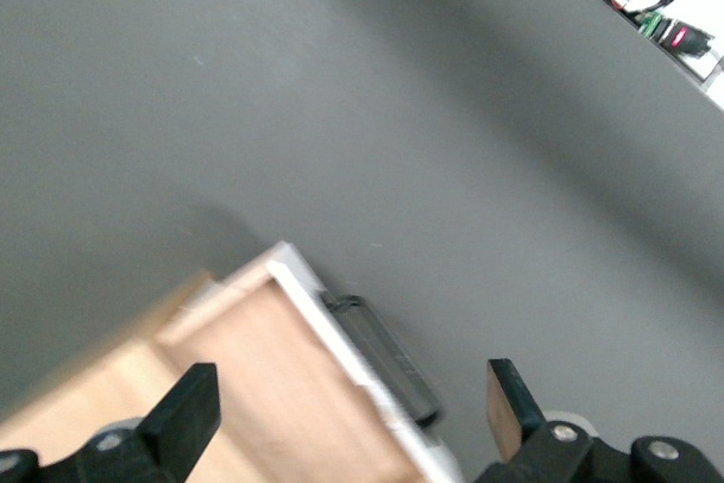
With respect to the fingers, the handle is located on the right.
In camera coordinates, the handle has a depth of 47.0 cm.
